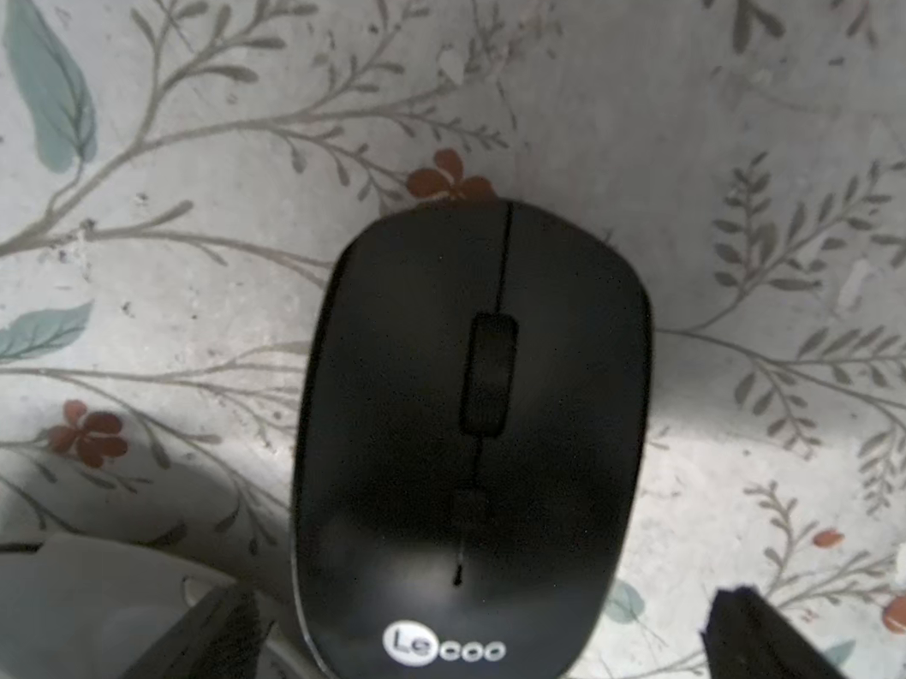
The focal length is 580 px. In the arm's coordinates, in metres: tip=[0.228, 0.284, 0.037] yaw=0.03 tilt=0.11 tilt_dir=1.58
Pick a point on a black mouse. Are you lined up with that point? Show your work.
Black mouse: at (472, 442)
Spot straight below the gripper: (491, 616)
Error right in the image ≈ -0.003 m
Error up in the image ≈ 0.028 m
Image right, in the arm's axes = (cos(yaw), sin(yaw)) = (cos(0.03), sin(0.03)) = (1.000, 0.030)
Image up, in the arm's axes = (-sin(yaw), cos(yaw)) = (-0.030, 1.000)
Move = error right * image right + error up * image up = -0.003 * (1.000, 0.030) + 0.028 * (-0.030, 1.000) = (-0.004, 0.028) m
Target = tip + move = (0.228, 0.284) + (-0.004, 0.028) = (0.224, 0.312) m
Distance to move = sqrt((-0.004)^2 + 0.028^2) = 0.028 m
Lined up (within 0.02 m)? 0.028 >= 0.02, so no
